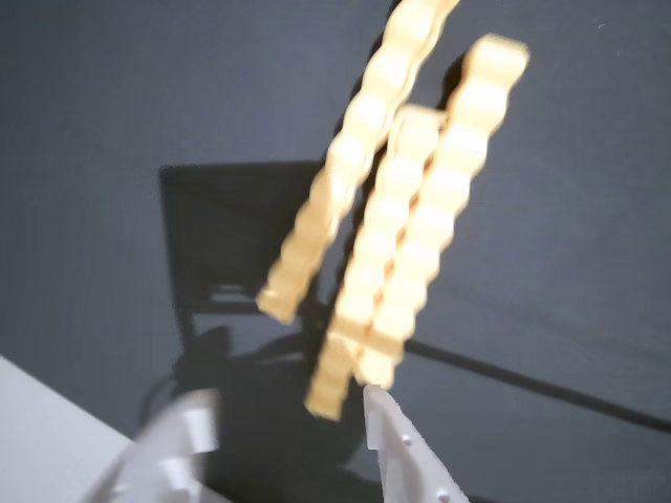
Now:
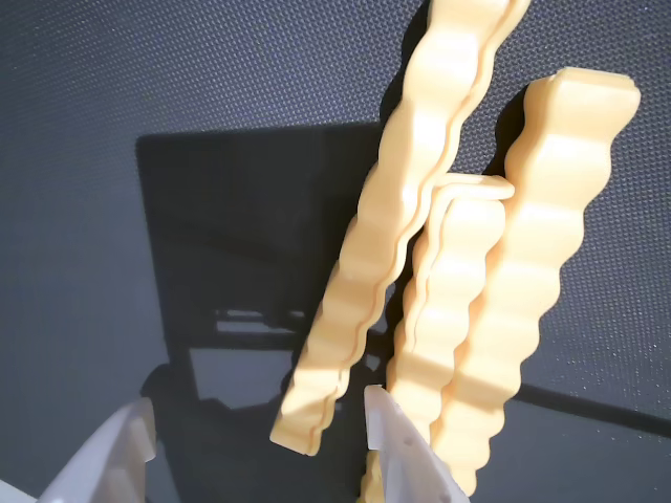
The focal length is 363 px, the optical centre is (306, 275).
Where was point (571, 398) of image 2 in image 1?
[477, 295]
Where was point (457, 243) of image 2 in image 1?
[406, 150]
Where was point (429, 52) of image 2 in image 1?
[401, 12]
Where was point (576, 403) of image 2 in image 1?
[480, 299]
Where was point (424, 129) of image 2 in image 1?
[392, 63]
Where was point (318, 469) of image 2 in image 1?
[285, 349]
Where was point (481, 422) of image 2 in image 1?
[409, 294]
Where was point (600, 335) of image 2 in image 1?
[500, 244]
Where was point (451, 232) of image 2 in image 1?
[403, 141]
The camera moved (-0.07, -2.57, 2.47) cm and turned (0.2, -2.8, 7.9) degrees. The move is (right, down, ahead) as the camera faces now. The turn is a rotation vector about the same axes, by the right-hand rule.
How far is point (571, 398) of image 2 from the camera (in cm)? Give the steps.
In image 1: (477, 295)
Lens distortion: small
With the camera's turn undone = (477, 295) rotated by (-0.2, 2.8, -7.9) degrees = (500, 271)
Parallax in y = 271 - 398 = -127 px
Pixels from centre = 271 - 275 = -4 px
Depth = (focal length · move down - pixels from centre · move ahead) / parallax = (363 · (-2.57) - (-4) · 2.47) / (-127) = (-932.91 - (-9.88)) / (-127) = -923.03 / (-127) = 7.3 cm
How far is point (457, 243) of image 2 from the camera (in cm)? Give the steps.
In image 1: (406, 150)
Lens distortion: small
With the camera's turn undone = (406, 150) rotated by (-0.2, 2.8, -7.9) degrees = (407, 136)
Parallax in y = 136 - 243 = -107 px
Pixels from centre = 136 - 275 = -139 px
Depth = (focal length · move down - pixels from centre · move ahead) / parallax = (363 · (-2.57) - (-139) · 2.47) / (-107) = (-932.91 - (-343.33)) / (-107) = -589.58 / (-107) = 5.5 cm
